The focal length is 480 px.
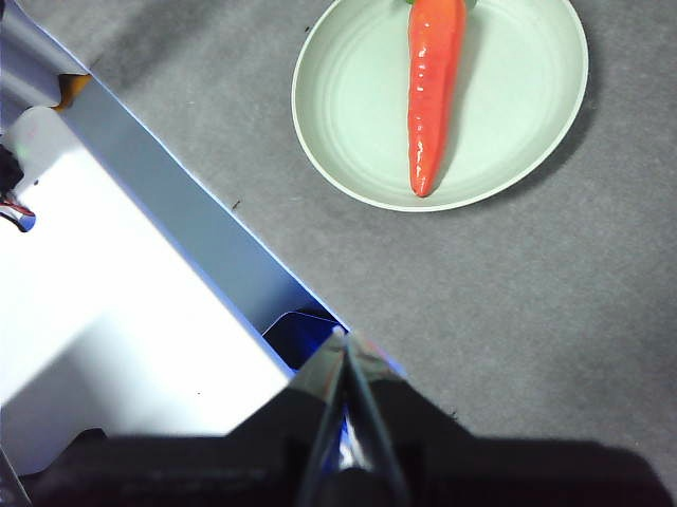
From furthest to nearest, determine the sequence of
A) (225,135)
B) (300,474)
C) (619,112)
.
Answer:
(225,135)
(619,112)
(300,474)

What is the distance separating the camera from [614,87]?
0.31 m

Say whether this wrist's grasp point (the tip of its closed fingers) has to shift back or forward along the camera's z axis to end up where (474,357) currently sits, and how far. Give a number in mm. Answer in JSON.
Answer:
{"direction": "forward", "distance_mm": 162}

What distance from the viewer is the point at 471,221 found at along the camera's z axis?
31.7cm

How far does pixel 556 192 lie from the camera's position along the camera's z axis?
1.004ft

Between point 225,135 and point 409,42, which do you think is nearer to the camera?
point 409,42

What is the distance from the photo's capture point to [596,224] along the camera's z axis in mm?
295

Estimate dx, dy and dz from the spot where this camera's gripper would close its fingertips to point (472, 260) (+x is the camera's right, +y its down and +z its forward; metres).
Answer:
(0.082, -0.020, 0.177)

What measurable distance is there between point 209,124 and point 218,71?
0.05m

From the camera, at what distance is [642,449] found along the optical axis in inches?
10.28

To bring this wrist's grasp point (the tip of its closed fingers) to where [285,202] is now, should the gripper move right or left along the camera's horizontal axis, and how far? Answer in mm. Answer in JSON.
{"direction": "left", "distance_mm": 46}

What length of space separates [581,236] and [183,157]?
302 millimetres

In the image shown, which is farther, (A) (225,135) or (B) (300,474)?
(A) (225,135)

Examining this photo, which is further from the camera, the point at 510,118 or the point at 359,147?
the point at 359,147

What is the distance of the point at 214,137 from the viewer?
38.8cm

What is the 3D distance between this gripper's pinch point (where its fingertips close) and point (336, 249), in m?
0.20

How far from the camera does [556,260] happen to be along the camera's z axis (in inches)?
11.66

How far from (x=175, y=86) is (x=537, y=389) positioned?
366 mm

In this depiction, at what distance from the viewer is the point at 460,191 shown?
0.31 metres

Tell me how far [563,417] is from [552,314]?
0.195 feet

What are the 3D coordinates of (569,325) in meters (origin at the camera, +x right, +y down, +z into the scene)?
(0.133, 0.044, 0.285)

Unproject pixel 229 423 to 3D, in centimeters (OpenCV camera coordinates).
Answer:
(-9.8, 14.2, 39.6)

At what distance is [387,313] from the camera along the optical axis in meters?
0.32

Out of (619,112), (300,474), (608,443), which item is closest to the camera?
(300,474)

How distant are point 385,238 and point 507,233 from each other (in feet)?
0.26

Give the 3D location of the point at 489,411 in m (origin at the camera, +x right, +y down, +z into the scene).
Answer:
(0.085, 0.096, 0.286)
